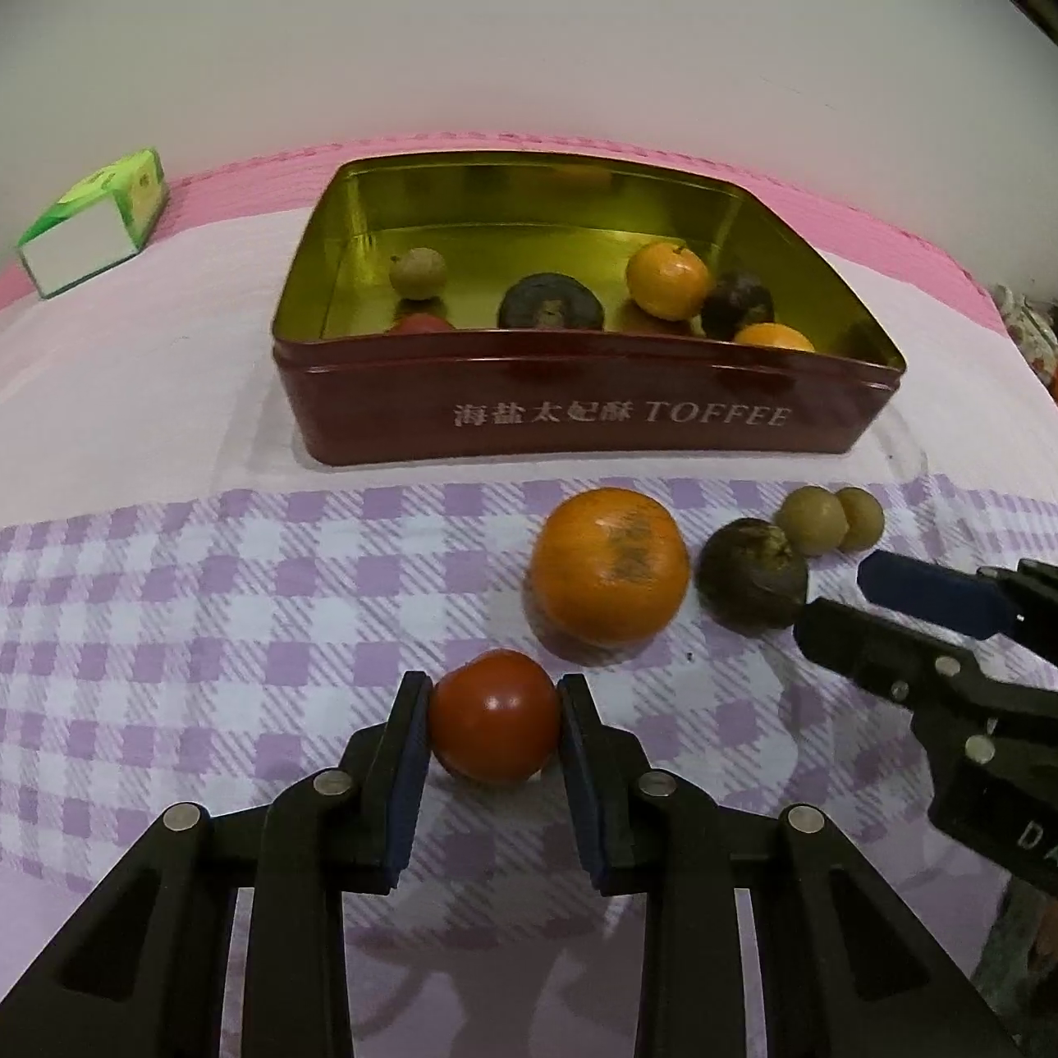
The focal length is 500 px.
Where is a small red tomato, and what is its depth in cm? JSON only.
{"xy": [496, 720], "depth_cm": 10.0}
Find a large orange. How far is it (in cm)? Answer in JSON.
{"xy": [610, 565], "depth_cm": 11.5}
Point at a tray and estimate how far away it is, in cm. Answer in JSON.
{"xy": [373, 394], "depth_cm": 13.6}
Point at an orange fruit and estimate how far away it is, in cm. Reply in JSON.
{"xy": [669, 279], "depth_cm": 18.6}
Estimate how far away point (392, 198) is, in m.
0.221
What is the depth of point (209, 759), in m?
0.115
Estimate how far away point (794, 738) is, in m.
0.125
